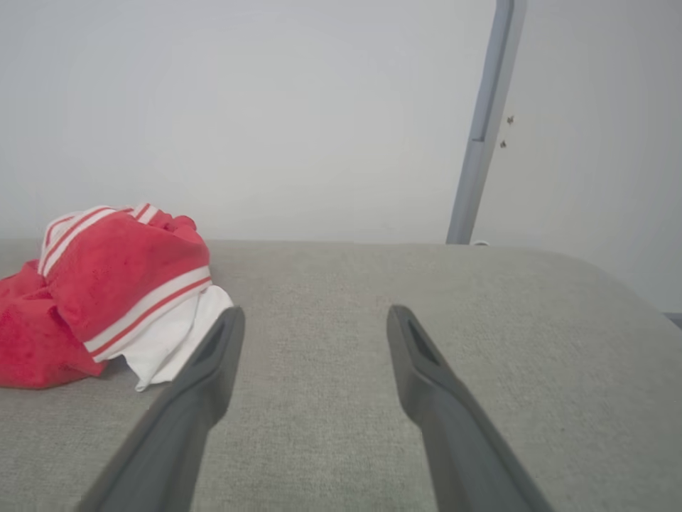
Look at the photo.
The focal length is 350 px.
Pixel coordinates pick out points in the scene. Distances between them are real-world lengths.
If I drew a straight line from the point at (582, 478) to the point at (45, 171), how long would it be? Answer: 74.0 centimetres.
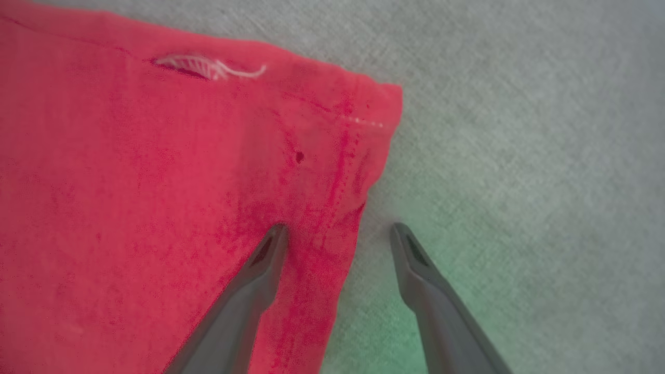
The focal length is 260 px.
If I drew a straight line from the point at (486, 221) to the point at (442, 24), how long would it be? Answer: 7.9 centimetres.
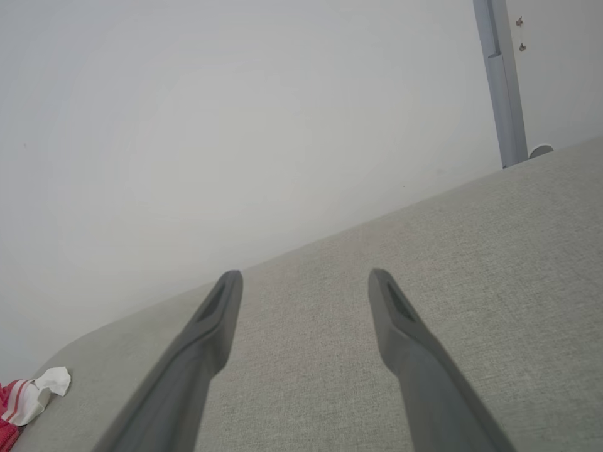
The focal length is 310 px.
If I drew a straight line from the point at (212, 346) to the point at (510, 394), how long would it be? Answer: 19.4 centimetres.
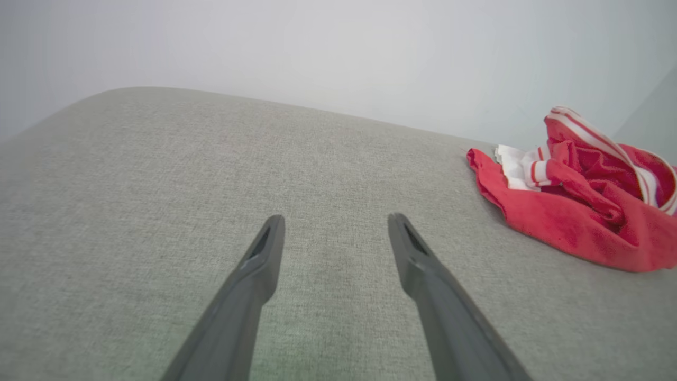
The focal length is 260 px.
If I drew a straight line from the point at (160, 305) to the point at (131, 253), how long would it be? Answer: 4.3 centimetres.
